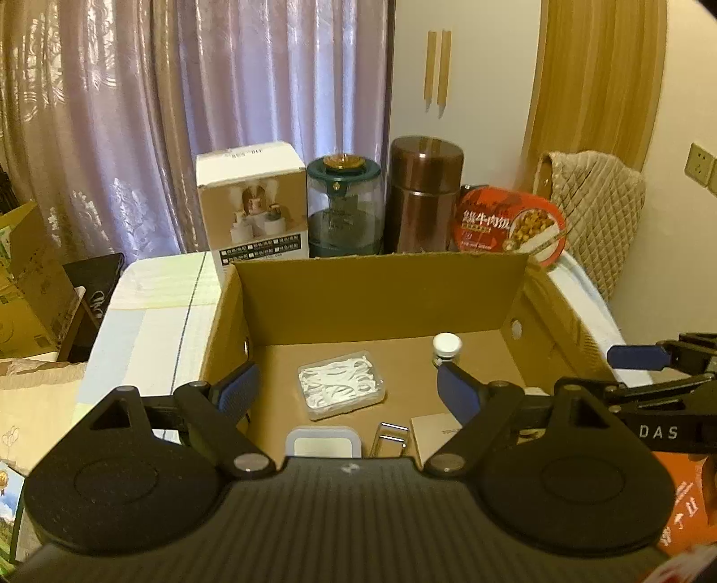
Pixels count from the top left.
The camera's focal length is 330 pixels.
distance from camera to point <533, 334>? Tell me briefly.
0.338 m or so.
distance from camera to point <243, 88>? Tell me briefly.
1.051 m or so.
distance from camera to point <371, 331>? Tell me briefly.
0.396 m or so.
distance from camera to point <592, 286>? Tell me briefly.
0.488 m or so.
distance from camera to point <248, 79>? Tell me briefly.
1.028 m or so.
